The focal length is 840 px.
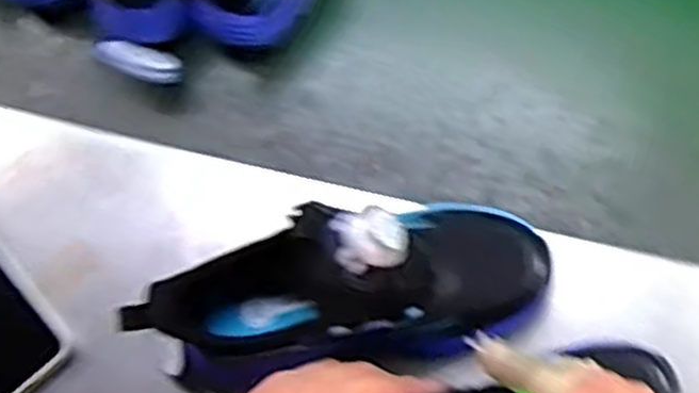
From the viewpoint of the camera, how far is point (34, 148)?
0.59m

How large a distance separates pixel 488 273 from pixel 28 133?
32.8 cm

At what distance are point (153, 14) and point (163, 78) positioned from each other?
0.136 ft

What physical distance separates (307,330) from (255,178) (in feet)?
0.47

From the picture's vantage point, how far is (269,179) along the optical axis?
21.76 inches

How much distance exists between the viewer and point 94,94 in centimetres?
63.1

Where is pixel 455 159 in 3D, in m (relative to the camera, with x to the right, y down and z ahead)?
(0.071, -0.025, 0.555)

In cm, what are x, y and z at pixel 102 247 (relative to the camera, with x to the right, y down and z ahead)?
(-15.3, 3.4, 56.4)

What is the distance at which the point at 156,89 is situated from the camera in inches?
24.58

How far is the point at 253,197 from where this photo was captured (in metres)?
0.55

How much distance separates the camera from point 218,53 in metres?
0.62

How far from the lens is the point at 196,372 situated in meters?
0.51

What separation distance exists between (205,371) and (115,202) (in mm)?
138

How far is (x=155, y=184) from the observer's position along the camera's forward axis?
0.57 meters

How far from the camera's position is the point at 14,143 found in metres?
0.60

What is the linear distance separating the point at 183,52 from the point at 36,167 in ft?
0.41

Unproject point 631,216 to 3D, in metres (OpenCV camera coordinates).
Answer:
(0.183, 0.013, 0.526)
